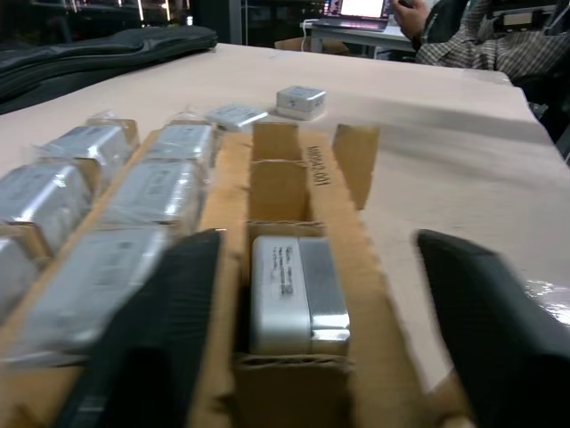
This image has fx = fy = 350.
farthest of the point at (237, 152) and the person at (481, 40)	The person at (481, 40).
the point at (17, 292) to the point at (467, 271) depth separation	0.8 in.
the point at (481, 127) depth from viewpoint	13.5 in.
